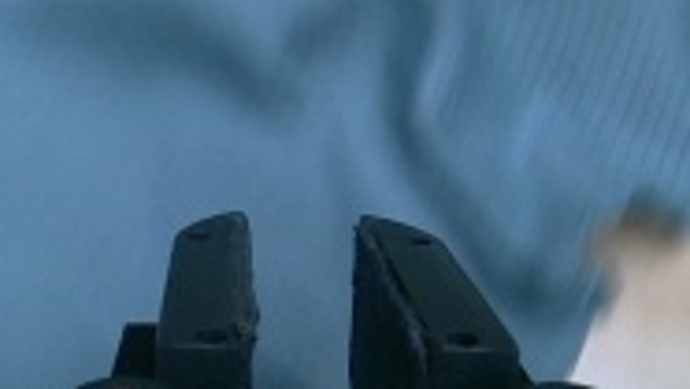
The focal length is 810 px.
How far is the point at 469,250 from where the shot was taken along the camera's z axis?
0.150 m

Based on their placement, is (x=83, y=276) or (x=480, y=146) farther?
(x=480, y=146)

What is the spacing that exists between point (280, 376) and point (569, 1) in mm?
111

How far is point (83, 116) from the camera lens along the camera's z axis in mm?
147

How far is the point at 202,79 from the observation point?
156mm

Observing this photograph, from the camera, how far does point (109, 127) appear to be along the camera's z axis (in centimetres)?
14.7

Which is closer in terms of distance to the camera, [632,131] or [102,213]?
[102,213]

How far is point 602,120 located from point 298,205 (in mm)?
66

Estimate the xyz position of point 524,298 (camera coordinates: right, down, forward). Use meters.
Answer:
(0.031, 0.019, 0.147)

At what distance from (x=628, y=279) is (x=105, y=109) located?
0.101 metres

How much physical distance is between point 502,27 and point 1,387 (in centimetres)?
12.2

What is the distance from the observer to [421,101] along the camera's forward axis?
0.536ft

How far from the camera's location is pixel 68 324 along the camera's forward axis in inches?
5.04

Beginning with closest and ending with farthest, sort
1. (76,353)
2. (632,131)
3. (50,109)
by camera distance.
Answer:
(76,353), (50,109), (632,131)

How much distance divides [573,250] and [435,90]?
41mm

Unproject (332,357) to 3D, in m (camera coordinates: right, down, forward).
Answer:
(-0.002, 0.025, 0.121)

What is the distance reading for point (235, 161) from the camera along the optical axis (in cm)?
14.9

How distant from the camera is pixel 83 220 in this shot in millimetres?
137

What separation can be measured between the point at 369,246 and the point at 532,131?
76mm

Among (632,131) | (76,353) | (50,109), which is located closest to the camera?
(76,353)

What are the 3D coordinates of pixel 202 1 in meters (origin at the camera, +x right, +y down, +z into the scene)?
(-0.029, -0.039, 0.165)

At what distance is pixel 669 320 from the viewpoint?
0.495ft
